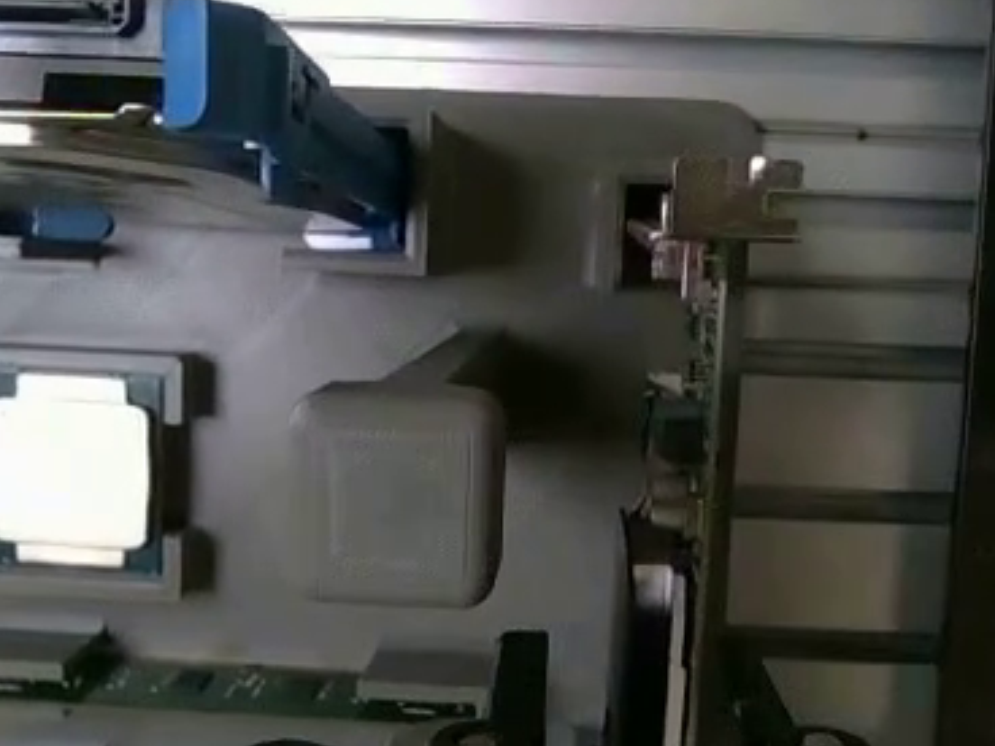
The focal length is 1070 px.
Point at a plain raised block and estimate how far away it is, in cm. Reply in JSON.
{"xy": [398, 493], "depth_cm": 14.2}
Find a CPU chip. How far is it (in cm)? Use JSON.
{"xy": [66, 468], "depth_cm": 27.1}
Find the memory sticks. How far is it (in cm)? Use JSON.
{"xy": [223, 679], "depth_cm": 28.2}
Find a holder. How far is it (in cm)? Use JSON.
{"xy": [493, 241], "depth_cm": 27.9}
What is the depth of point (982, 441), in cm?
26.9
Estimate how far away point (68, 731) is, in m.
0.290
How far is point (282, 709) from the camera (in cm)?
27.0
